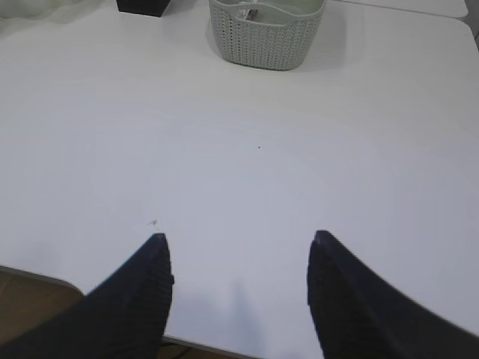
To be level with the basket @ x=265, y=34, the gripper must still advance 15.5 inches.
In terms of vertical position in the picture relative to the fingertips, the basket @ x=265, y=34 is further up.
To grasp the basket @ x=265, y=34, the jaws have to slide right.
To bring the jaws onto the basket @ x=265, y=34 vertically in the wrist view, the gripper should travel 1.2 inches up.
